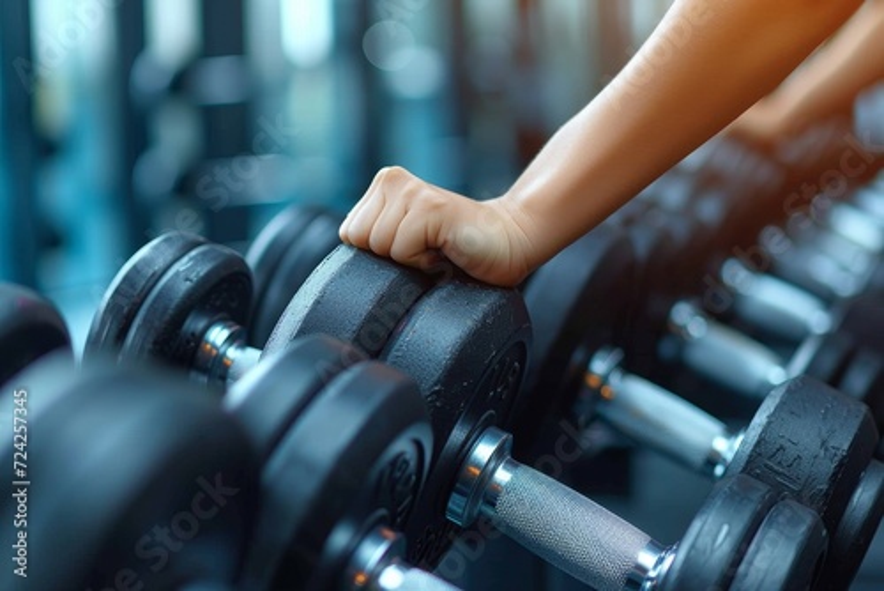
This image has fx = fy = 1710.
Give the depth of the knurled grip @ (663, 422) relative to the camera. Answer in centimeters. 117.5
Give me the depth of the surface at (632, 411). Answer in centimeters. 119.2
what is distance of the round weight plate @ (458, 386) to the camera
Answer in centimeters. 90.4
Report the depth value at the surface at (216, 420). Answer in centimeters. 74.3
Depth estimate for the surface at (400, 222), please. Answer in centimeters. 94.2
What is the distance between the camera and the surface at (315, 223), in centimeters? 116.0
